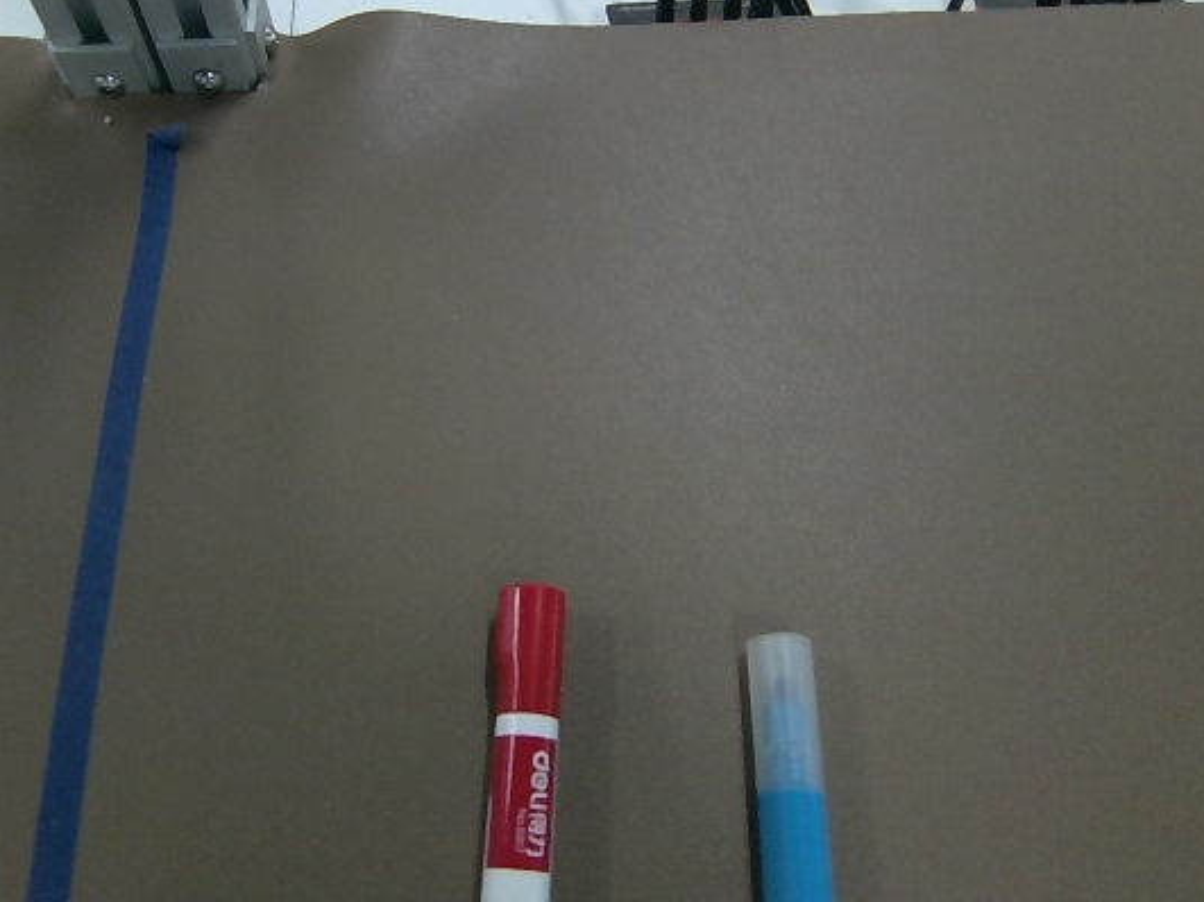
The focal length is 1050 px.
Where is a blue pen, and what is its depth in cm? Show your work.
Position in the image: (781, 658)
Endpoints: (756, 770), (821, 765)
Size in pixels = √((821 - 756)² + (770 - 765)²) = 65 px
Physical size ≈ 1.5 cm
Distance from the camera = focal length × physical size / size in pixels = 1050 × 1.5 / 65 = 24.2 cm
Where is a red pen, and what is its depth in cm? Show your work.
Position in the image: (529, 642)
Endpoints: (492, 742), (556, 745)
Size in pixels = √((556 - 492)² + (745 - 742)²) = 64 px
Physical size ≈ 1.5 cm
Distance from the camera = focal length × physical size / size in pixels = 1050 × 1.5 / 64 = 24.6 cm
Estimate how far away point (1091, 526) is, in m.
0.28
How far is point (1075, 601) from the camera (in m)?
0.27
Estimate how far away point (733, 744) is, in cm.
25.3
